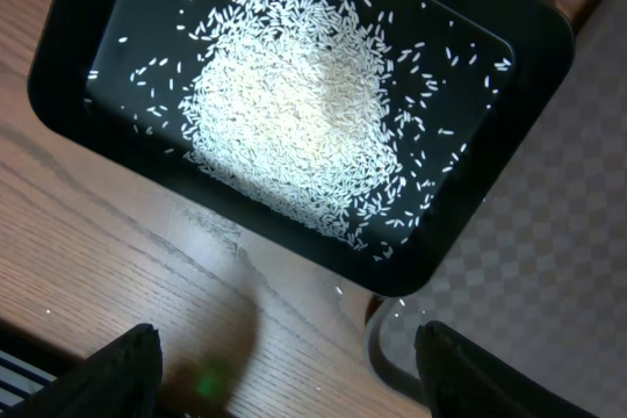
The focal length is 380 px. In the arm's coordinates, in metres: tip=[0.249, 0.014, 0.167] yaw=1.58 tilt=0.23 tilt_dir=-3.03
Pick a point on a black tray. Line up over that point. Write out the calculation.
Black tray: pixel (523, 30)
Going straight down, the gripper lands at: (289, 201)
Offset right in the picture ~ 0.138 m
Offset up in the picture ~ 0.110 m
Picture right, in the arm's axes = (cos(yaw), sin(yaw)) = (cos(1.58), sin(1.58)) = (-0.009, 1.000)
Picture up, in the arm's axes = (-sin(yaw), cos(yaw)) = (-1.000, -0.009)
Move = offset right * picture right + offset up * picture up = 0.138 * (-0.009, 1.000) + 0.110 * (-1.000, -0.009) = (-0.111, 0.137) m
New position = tip + move = (0.249, 0.014) + (-0.111, 0.137) = (0.138, 0.151) m
Length of the move = sqrt((-0.111)**2 + 0.137**2) = 0.176 m
Lined up already (within 0.02 m)? 0.176 >= 0.02, so no
